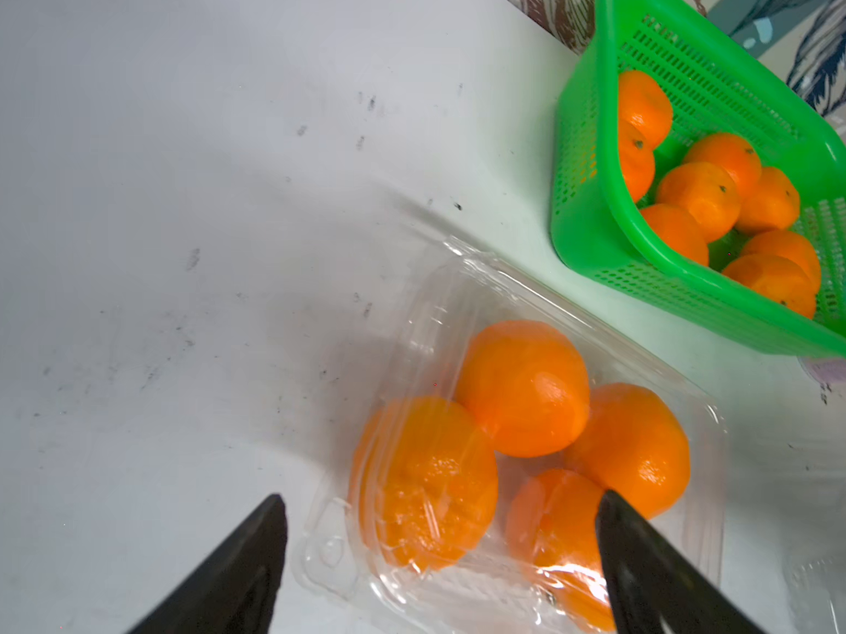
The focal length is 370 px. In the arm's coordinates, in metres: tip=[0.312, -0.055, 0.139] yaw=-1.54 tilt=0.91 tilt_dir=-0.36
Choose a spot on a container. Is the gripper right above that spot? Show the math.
Container: at (410, 600)
Spot straight below the gripper: (338, 472)
Error right in the picture ≈ 0.044 m
Error up in the picture ≈ -0.061 m
Picture right, in the arm's axes = (cos(yaw), sin(yaw)) = (cos(-1.54), sin(-1.54)) = (0.031, -1.000)
Picture up, in the arm's axes = (-sin(yaw), cos(yaw)) = (1.000, 0.031)
Move = error right * picture right + error up * picture up = 0.044 * (0.031, -1.000) + (-0.061) * (1.000, 0.031) = (-0.060, -0.046) m
Target = tip + move = (0.312, -0.055) + (-0.060, -0.046) = (0.252, -0.101) m
Distance to move = sqrt((-0.060)^2 + (-0.046)^2) = 0.076 m
Lined up (within 0.02 m)? 0.076 >= 0.02, so no
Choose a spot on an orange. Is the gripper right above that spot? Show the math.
Orange: at (523, 388)
Spot straight below the gripper: (338, 472)
Error right in the picture ≈ 0.077 m
Error up in the picture ≈ 0.039 m
Picture right, in the arm's axes = (cos(yaw), sin(yaw)) = (cos(-1.54), sin(-1.54)) = (0.031, -1.000)
Picture up, in the arm's axes = (-sin(yaw), cos(yaw)) = (1.000, 0.031)
Move = error right * picture right + error up * picture up = 0.077 * (0.031, -1.000) + 0.039 * (1.000, 0.031) = (0.041, -0.076) m
Target = tip + move = (0.312, -0.055) + (0.041, -0.076) = (0.353, -0.131) m
Distance to move = sqrt(0.041^2 + (-0.076)^2) = 0.086 m
Lined up (within 0.02 m)? 0.086 >= 0.02, so no
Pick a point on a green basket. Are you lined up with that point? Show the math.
Green basket: at (655, 37)
Spot straight below the gripper: (338, 472)
Error right in the picture ≈ 0.247 m
Error up in the picture ≈ 0.349 m
Picture right, in the arm's axes = (cos(yaw), sin(yaw)) = (cos(-1.54), sin(-1.54)) = (0.031, -1.000)
Picture up, in the arm's axes = (-sin(yaw), cos(yaw)) = (1.000, 0.031)
Move = error right * picture right + error up * picture up = 0.247 * (0.031, -1.000) + 0.349 * (1.000, 0.031) = (0.357, -0.236) m
Target = tip + move = (0.312, -0.055) + (0.357, -0.236) = (0.669, -0.291) m
Distance to move = sqrt(0.357^2 + (-0.236)^2) = 0.428 m
Lined up (within 0.02 m)? 0.428 >= 0.02, so no
